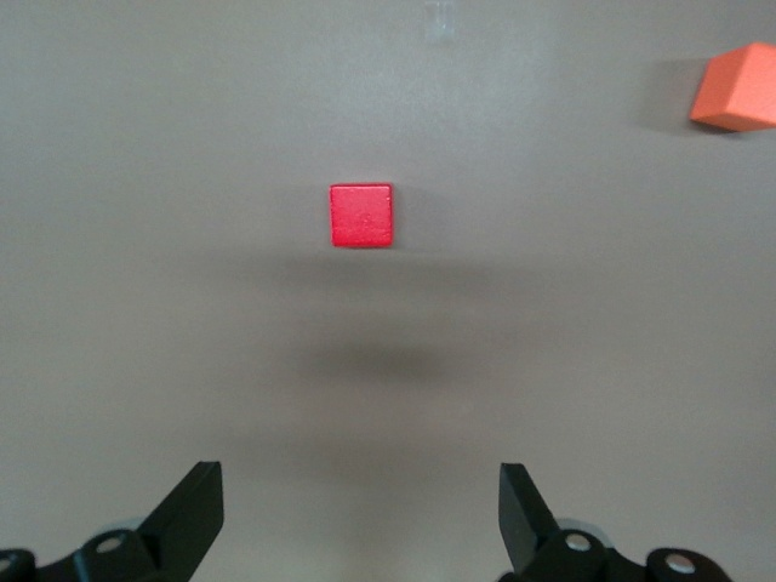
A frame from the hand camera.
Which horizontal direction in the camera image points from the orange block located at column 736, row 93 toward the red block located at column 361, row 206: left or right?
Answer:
left
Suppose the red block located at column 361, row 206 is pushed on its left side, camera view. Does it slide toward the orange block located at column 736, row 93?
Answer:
yes
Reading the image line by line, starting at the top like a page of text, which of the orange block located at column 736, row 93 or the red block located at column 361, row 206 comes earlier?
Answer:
the orange block
